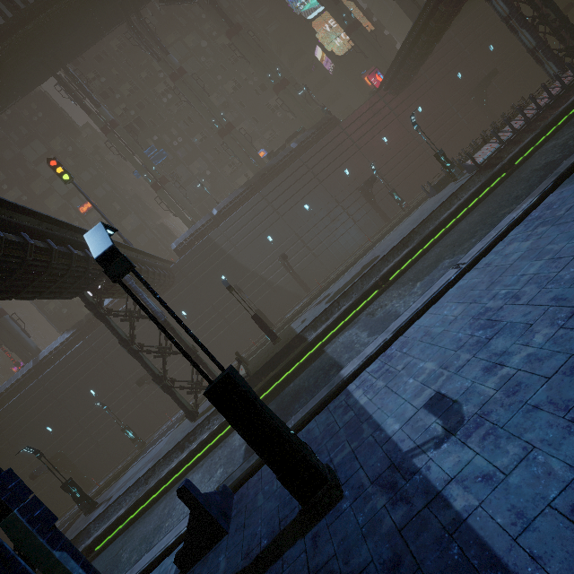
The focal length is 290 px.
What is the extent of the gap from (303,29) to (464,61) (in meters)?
24.3

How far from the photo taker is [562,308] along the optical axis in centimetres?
414

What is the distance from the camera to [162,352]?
57.8ft

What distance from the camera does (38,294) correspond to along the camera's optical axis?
13703mm

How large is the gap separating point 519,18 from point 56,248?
1291 inches

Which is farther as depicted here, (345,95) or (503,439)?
(345,95)

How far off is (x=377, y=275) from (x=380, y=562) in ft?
49.4

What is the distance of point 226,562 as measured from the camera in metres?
4.89

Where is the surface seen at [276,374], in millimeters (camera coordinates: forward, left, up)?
(14758, 530, -4497)

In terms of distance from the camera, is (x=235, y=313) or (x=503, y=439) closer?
(x=503, y=439)

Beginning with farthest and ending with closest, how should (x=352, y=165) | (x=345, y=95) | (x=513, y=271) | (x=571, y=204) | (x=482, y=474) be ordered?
(x=345, y=95) > (x=352, y=165) > (x=571, y=204) > (x=513, y=271) > (x=482, y=474)

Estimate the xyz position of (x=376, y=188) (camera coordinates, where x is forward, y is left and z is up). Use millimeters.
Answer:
(32719, -10173, 11196)

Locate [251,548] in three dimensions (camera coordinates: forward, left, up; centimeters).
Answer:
(473, 58, -431)

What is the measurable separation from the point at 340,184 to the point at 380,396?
101 ft

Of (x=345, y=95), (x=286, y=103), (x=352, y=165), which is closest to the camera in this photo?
(x=352, y=165)

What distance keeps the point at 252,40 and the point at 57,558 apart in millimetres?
47900

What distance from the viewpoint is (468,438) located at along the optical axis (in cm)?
354

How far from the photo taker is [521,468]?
9.37 ft

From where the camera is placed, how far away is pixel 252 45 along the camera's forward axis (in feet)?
120

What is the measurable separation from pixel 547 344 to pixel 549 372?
52 cm

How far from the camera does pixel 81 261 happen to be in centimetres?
1483

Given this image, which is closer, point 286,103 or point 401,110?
point 401,110

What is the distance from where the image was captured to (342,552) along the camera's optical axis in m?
3.51
